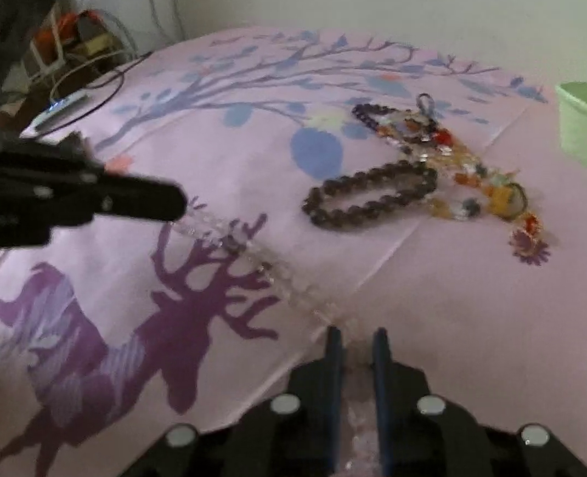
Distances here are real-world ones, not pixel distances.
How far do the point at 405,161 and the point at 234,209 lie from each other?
107 millimetres

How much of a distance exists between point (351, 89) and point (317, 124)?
0.278ft

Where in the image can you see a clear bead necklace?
(261, 264)

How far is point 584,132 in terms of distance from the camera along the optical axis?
186 mm

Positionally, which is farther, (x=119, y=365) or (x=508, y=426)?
(x=119, y=365)

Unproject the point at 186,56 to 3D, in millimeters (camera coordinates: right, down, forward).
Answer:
(-188, -298, 482)

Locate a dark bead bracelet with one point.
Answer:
(372,194)

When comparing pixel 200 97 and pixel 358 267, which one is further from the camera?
pixel 200 97

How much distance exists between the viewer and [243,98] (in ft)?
1.011

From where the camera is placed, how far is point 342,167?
20.9 cm

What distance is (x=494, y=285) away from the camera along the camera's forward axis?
0.136m

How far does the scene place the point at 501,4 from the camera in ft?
0.913

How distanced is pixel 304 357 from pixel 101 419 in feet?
0.322

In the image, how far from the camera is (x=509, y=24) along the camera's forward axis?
0.289m

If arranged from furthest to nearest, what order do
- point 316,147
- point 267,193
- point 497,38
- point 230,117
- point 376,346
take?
point 497,38 → point 230,117 → point 316,147 → point 267,193 → point 376,346

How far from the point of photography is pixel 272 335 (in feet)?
0.443

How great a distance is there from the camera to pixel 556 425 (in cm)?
8.6

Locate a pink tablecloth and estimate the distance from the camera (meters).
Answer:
(513, 325), 0.120 meters

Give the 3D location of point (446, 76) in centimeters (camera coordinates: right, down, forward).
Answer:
(17.4, -19.9, 34.1)

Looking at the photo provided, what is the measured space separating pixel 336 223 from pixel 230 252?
0.056 metres
